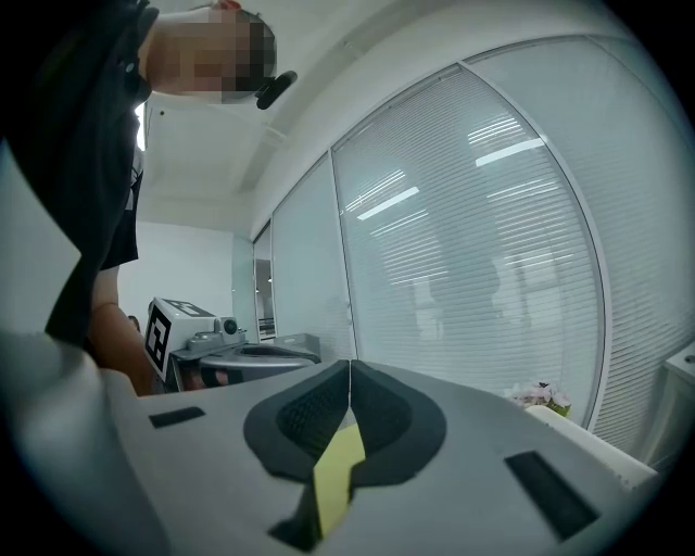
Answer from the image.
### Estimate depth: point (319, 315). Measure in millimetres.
1093 mm

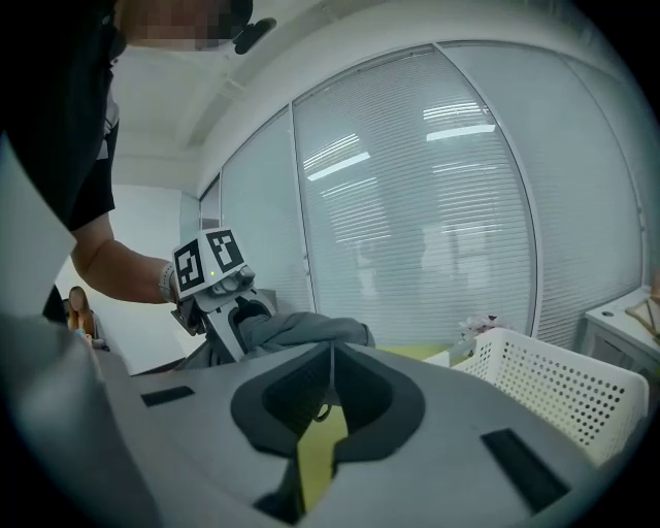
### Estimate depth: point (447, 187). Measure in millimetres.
521 mm

